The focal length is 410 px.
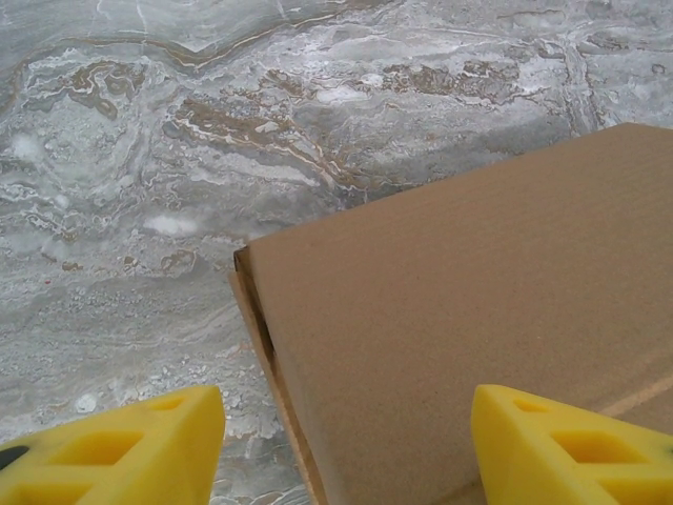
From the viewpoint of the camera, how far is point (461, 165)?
0.311 meters

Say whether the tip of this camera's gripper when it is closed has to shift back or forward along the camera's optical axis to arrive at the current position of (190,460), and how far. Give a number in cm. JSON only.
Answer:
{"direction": "back", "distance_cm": 1.7}

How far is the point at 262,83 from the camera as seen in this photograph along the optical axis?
309 millimetres

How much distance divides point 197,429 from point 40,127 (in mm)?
289

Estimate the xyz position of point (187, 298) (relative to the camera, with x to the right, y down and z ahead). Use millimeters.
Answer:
(-96, 28, 256)

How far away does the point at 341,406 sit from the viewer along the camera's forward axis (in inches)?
5.44

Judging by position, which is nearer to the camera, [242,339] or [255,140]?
[242,339]

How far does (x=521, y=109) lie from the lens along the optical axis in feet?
1.098

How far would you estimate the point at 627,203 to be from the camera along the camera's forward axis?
0.683 feet

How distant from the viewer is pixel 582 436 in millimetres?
69

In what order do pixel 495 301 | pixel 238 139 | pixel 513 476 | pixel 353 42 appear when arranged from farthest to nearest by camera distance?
pixel 353 42, pixel 238 139, pixel 495 301, pixel 513 476

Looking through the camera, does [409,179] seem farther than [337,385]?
Yes

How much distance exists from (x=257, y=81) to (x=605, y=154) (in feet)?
0.792

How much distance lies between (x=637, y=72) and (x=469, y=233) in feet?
0.991

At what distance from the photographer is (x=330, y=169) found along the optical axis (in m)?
0.295

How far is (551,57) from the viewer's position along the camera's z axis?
1.170ft

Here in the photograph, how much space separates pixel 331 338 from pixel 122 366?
0.151m

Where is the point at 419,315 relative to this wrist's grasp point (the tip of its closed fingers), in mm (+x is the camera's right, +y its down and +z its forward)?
(29, -10, 71)

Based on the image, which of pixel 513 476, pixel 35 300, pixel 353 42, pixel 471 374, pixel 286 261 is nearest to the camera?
pixel 513 476

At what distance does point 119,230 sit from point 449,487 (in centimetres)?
24.0

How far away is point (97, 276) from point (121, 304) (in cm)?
2.4

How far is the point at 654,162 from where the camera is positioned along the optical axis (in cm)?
23.4

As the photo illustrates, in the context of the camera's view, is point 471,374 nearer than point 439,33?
Yes

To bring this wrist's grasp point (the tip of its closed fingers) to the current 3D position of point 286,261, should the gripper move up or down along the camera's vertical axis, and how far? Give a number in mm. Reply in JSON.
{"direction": "up", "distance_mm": 31}

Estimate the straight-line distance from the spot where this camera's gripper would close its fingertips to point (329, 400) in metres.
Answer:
0.050

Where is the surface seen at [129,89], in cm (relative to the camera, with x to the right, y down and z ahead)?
(-15.2, -11.7, 29.3)

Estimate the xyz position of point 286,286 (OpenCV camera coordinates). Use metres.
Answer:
(-0.024, 0.015, 0.182)
